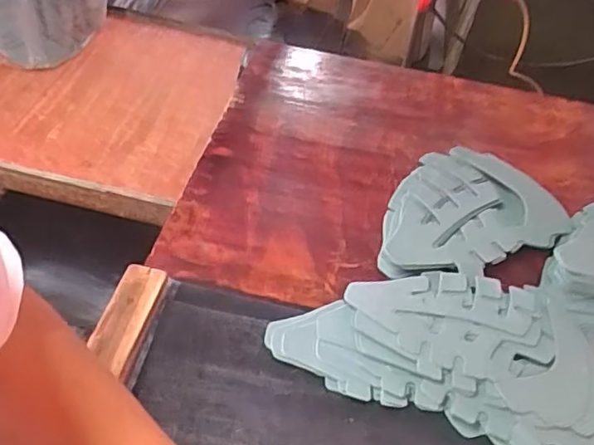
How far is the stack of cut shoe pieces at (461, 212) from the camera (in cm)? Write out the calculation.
Edge pixels: (382, 227), (570, 218)
Actual span ≈ 18.2 cm
Span in pixels = √((570 - 382)² + (227 - 218)²) = 188 px
Focal length ≈ 600 px
Distance from the camera = focal length · actual span / span in pixels = 600 · 18.2 / 188 = 58.1 cm
